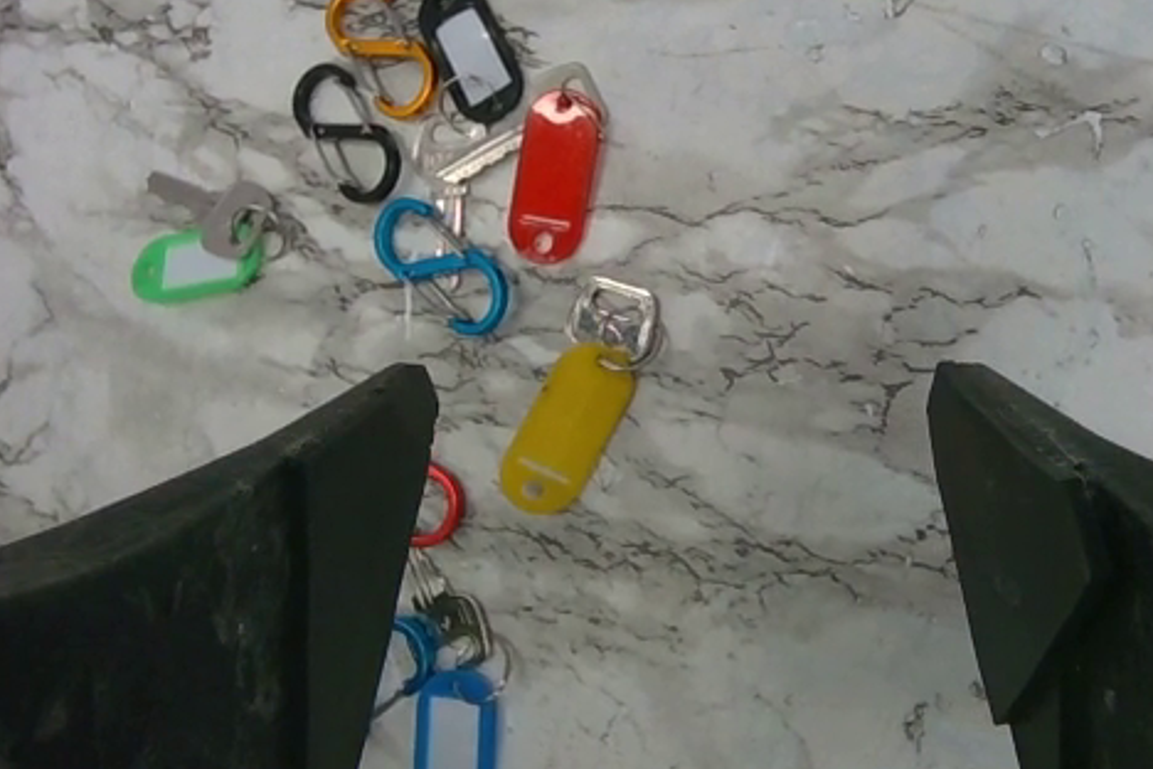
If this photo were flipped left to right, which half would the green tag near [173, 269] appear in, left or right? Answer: right
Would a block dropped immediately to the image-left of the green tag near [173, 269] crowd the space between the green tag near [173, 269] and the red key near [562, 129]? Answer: no
